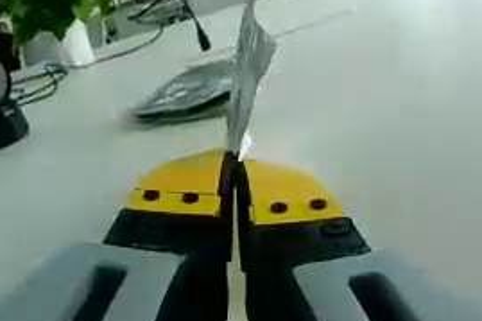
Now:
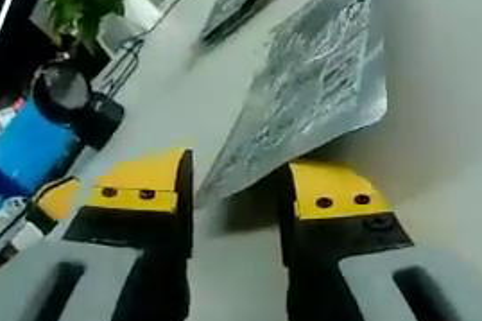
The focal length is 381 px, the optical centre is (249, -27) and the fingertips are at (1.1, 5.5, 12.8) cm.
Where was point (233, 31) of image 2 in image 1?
[171, 123]
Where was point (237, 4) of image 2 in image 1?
[186, 102]
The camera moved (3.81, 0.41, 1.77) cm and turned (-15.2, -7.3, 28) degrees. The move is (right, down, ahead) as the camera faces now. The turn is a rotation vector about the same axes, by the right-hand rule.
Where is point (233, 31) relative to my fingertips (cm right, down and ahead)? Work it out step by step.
In image 1: (171, 123)
Lens distortion: significant, but it mostly cancels in the depth
Corrected for the turn = (171, 123) rotated by (15.2, 7.3, -28) degrees = (273, 24)
Shift in x = 273 - 233 = 40 px
Pixels from centre = 273 - 249 = 24 px
Depth = (focal length × move right - pixels from centre × move ahead) / shift = (381 × 3.81 - 24 × 1.77) / 40 = (1451.61 - 42.48) / 40 = 1409.13 / 40 = 35.2 cm
Right of the camera = (x - centre x) × depth / focal length = (233 - 249) × 35.2 / 381 = -1.5 cm
Down from the camera = (y - centre y) × depth / focal length = (31 - (-27)) × 35.2 / 381 = 5.4 cm
Offset = (right, down, depth) - fingertips = (-1.5, 5.4, 35.2) - (1.1, 5.5, 12.8) = (-2.6, -0.1, 22.4) cm
Between the fingers? no
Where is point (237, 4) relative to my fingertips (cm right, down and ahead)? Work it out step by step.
In image 1: (186, 102)
Lens distortion: small
Corrected for the turn = (186, 102) rotated by (15.2, 7.3, -28) degrees = (276, 2)
Shift in x = 276 - 237 = 39 px
Pixels from centre = 276 - 249 = 27 px
Depth = (focal length × move right - pixels from centre × move ahead) / shift = (381 × 3.81 - 27 × 1.77) / 39 = (1451.61 - 47.79) / 39 = 1403.82 / 39 = 36.0 cm
Right of the camera = (x - centre x) × depth / focal length = (237 - 249) × 36.0 / 381 = -1.1 cm
Down from the camera = (y - centre y) × depth / focal length = (4 - (-27)) × 36.0 / 381 = 2.9 cm
Offset = (right, down, depth) - fingertips = (-1.1, 2.9, 36.0) - (1.1, 5.5, 12.8) = (-2.2, -2.6, 23.2) cm
Between the fingers? no
